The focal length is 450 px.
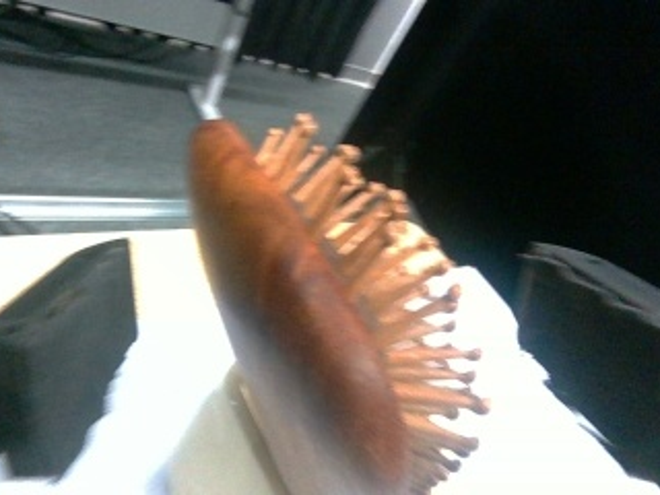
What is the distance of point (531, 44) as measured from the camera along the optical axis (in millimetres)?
1157

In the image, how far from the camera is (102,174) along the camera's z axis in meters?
1.20

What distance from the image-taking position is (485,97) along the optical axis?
1248 millimetres

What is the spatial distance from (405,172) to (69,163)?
3.267ft

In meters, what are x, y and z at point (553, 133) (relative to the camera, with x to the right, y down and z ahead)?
(0.532, -0.275, 1.125)

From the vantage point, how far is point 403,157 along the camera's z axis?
4.671ft

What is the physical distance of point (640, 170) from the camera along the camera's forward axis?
3.286ft

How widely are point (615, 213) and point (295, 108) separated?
1354 mm

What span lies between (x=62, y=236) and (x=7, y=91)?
127.7cm

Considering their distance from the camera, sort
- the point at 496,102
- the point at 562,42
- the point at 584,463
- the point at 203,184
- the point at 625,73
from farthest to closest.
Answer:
the point at 496,102 → the point at 562,42 → the point at 625,73 → the point at 584,463 → the point at 203,184

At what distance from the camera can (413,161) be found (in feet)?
4.73

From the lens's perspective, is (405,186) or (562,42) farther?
(405,186)

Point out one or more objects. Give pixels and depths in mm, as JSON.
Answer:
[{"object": "wooden hairbrush", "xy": [304, 318], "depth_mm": 64}]

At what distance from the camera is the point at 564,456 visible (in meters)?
0.39

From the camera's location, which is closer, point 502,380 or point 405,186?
point 502,380

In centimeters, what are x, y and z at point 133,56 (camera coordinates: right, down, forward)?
(-77.1, -74.7, 167.7)

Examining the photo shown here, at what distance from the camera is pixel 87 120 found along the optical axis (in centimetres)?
131.8

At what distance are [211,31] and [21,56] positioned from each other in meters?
0.63
